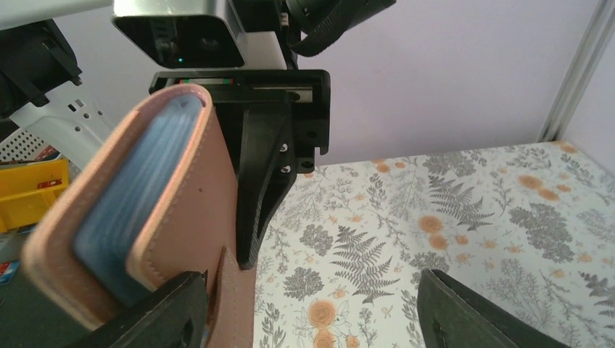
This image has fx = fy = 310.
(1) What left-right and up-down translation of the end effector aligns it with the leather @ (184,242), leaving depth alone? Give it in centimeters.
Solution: 3.7 centimetres left, 1.7 centimetres up
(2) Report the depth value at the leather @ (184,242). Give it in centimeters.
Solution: roughly 8.7 centimetres
